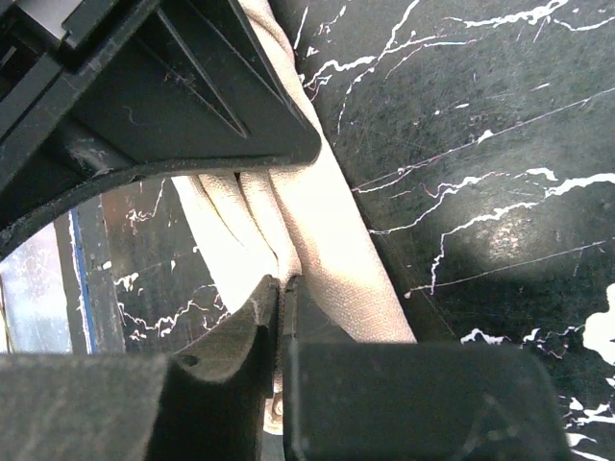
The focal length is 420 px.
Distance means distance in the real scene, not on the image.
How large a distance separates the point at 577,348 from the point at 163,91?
136 millimetres

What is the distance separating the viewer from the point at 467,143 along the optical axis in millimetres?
131

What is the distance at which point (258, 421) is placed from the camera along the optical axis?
8.8 centimetres

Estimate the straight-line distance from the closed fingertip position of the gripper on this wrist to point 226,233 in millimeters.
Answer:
39

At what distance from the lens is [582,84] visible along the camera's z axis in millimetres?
109

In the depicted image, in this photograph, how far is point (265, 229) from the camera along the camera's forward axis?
157mm

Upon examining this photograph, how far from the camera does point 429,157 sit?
0.460ft

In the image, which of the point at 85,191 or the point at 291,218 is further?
the point at 291,218

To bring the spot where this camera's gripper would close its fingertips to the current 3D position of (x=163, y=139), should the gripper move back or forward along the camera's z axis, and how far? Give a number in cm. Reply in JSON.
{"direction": "back", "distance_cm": 3.0}

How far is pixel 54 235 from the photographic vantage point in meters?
0.430

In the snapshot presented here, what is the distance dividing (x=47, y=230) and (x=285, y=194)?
1.297ft

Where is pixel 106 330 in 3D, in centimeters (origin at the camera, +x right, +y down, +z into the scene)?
(-17.0, 8.5, 34.7)

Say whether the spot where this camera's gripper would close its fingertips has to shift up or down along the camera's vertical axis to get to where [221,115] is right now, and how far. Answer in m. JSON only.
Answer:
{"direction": "up", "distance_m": 0.055}

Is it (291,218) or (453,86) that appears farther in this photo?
(291,218)

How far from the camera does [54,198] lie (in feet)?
0.307

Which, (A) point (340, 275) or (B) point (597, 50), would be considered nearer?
(B) point (597, 50)

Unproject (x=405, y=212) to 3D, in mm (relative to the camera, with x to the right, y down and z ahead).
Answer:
(34, -6, 147)

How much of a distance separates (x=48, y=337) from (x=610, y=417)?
0.526m

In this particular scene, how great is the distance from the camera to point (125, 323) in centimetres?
31.9

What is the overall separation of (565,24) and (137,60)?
11.6 centimetres

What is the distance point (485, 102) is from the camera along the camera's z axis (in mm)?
127

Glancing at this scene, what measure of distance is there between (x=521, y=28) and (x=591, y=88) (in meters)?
0.027

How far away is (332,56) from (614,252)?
118 millimetres

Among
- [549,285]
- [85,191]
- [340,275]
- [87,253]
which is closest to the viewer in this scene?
[85,191]

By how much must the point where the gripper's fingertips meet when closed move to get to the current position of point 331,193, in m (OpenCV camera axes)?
(0.018, -0.033, 0.005)

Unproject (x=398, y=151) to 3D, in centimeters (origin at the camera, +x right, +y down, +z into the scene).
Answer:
(3.2, -2.8, 14.8)

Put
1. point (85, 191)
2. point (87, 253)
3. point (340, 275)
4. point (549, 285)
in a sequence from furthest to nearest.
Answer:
point (87, 253), point (340, 275), point (549, 285), point (85, 191)
